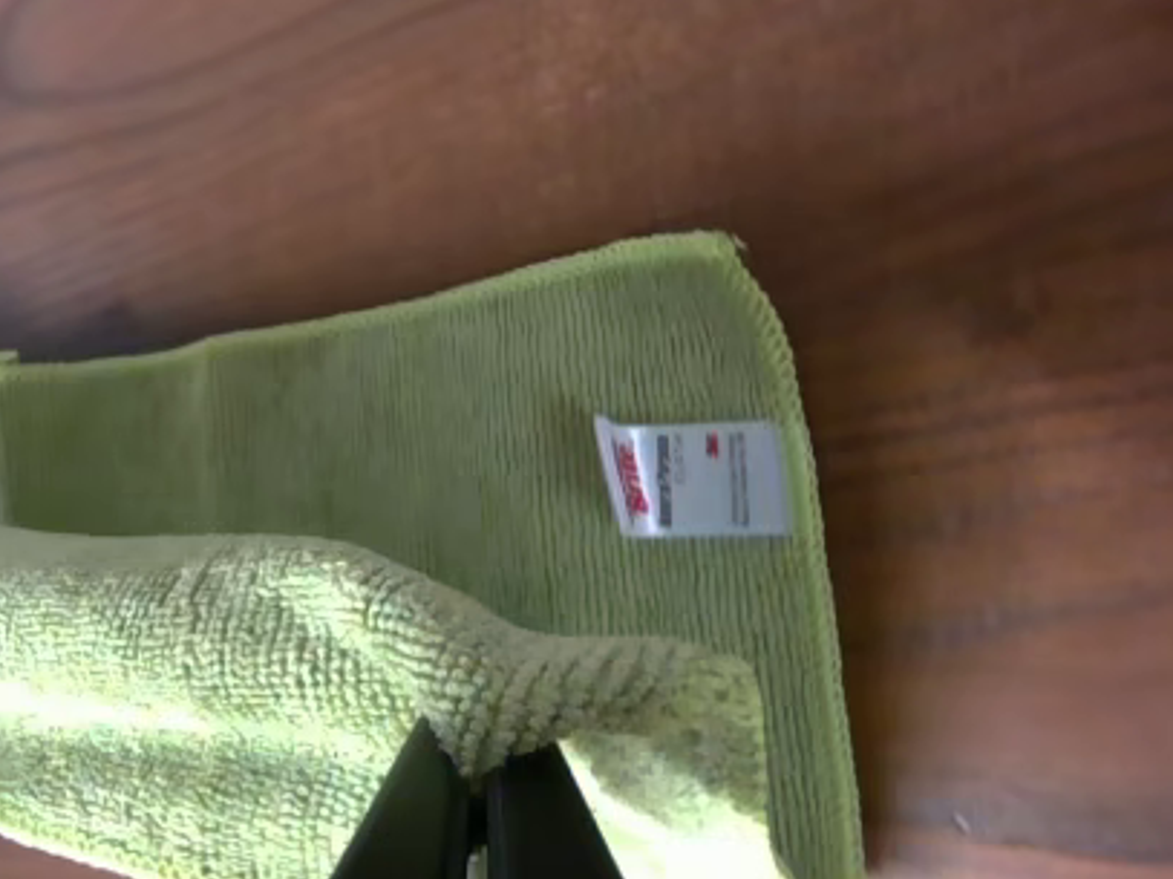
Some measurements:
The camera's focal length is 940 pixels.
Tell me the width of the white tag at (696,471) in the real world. about 2 cm
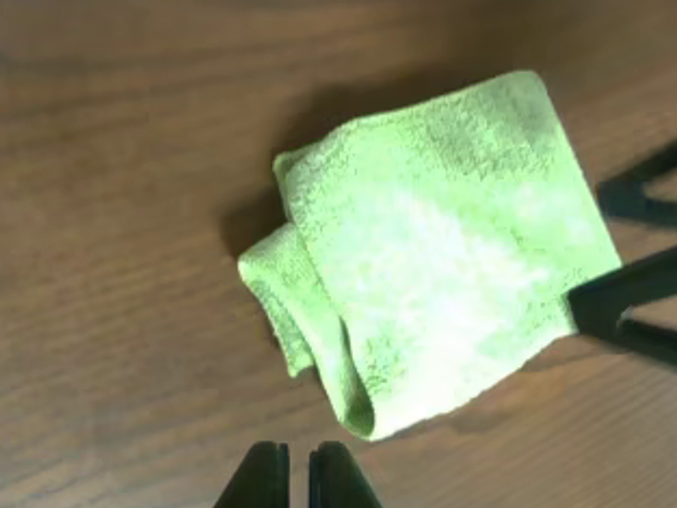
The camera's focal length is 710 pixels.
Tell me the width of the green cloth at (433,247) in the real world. about 16 cm
